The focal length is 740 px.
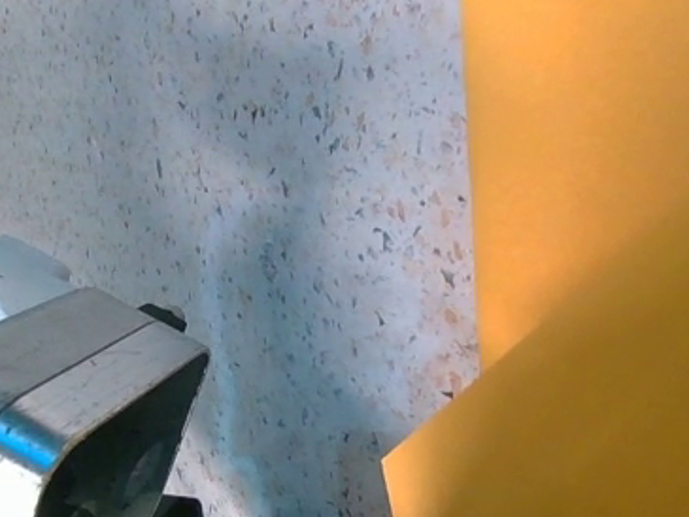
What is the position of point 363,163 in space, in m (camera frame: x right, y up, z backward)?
(0.004, 0.017, -0.137)

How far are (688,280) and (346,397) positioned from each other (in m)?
0.09

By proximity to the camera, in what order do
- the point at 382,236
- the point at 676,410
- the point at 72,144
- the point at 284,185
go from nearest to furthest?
the point at 676,410, the point at 382,236, the point at 284,185, the point at 72,144

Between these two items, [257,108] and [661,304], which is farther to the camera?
[257,108]

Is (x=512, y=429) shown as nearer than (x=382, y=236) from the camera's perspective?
Yes

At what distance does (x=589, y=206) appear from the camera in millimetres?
86

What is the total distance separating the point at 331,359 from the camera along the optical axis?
6.21 inches

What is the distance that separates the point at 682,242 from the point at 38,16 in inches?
11.00

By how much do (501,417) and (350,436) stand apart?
75 mm

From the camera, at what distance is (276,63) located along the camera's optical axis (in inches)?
6.20

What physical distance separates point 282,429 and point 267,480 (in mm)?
22

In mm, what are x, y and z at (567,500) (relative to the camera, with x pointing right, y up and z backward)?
(26, -28, -82)

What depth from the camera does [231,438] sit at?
0.21 metres

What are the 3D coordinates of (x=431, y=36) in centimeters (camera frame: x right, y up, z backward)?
(1.4, 3.4, -11.7)

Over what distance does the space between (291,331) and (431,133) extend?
6.8cm

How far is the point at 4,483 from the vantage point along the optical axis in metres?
0.09

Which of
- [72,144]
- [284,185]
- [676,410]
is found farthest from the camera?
[72,144]

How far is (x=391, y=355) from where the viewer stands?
0.14 m

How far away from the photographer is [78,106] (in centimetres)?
27.5

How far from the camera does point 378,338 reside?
0.14m

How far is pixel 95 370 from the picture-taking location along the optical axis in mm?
106

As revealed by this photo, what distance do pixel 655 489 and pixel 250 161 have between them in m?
0.12

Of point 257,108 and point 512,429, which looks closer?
point 512,429
